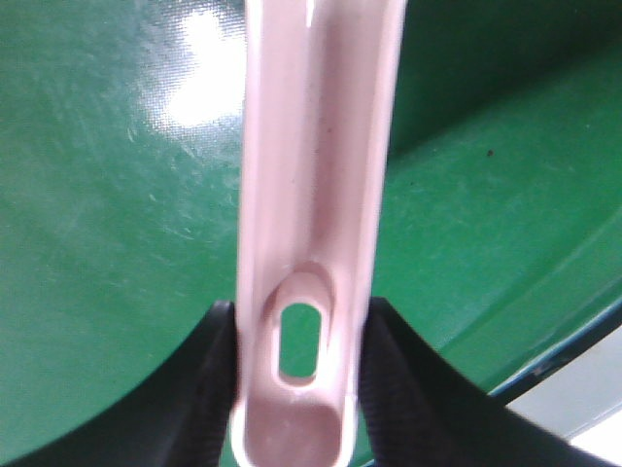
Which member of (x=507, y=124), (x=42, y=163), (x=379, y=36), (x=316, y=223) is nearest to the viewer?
(x=379, y=36)

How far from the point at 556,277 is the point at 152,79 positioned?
18.5 centimetres

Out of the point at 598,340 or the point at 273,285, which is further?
the point at 598,340

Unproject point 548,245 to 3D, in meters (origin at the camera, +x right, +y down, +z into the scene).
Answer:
(0.104, 0.013, 0.199)

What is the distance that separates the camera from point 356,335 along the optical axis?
118 millimetres

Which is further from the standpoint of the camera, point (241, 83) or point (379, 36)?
point (241, 83)

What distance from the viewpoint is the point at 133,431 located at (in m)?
0.069

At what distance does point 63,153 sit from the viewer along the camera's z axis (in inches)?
7.88

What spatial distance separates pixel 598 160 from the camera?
0.176m

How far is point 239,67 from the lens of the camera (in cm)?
17.2

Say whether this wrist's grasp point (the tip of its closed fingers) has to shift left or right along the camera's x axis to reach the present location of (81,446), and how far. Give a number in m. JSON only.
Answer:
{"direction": "left", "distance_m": 0.031}

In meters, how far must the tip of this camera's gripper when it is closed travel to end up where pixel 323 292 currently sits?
0.019

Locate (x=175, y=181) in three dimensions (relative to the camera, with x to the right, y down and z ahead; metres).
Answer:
(-0.052, -0.013, 0.202)

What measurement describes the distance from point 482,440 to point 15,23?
0.631 feet

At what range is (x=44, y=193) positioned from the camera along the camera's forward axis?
0.213 m

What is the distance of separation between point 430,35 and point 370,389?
12.3cm

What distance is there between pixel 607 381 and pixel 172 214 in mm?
199

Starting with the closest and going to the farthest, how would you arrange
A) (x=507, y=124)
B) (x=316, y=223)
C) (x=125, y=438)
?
(x=125, y=438)
(x=316, y=223)
(x=507, y=124)

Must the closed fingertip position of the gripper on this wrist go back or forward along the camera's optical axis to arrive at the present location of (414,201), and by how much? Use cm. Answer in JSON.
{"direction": "forward", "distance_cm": 7.4}

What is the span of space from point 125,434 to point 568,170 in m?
0.173

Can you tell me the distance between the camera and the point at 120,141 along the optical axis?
194mm

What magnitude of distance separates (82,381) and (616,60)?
30.9cm

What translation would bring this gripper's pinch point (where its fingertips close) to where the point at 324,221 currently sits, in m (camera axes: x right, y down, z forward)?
(0.007, -0.028, 0.021)

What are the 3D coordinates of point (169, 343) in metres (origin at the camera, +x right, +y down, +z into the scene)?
(-0.070, 0.071, 0.261)

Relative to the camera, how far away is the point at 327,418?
113 mm

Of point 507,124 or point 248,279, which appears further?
point 507,124

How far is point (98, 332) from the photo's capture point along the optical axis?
262mm
